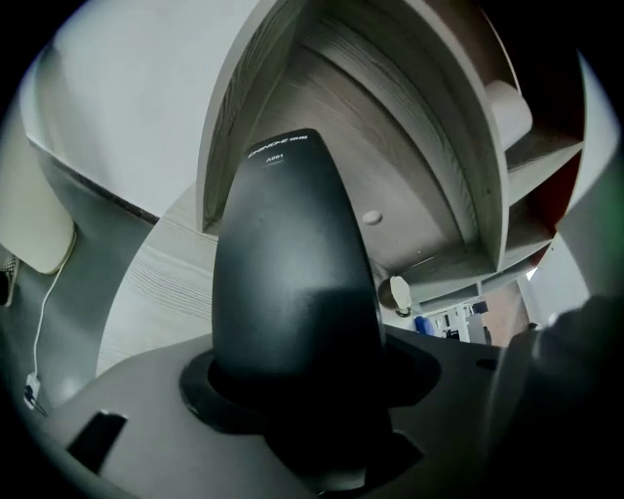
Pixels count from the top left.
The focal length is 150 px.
farthest of the point at column 361, row 172 and the point at column 426, row 246 = The point at column 426, row 246
closer to viewer the point at column 431, row 188 vs the point at column 279, row 204 = The point at column 279, row 204
camera depth of the point at column 262, row 170 = 11.2 cm
viewer distance to the point at column 247, row 128 = 15.6 cm
estimated depth of the point at column 213, row 255 = 20.4 cm
direct distance the point at column 262, row 170–the point at column 431, row 188 = 33.1 cm
the point at column 247, row 128 to the point at column 279, row 204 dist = 15.8 cm
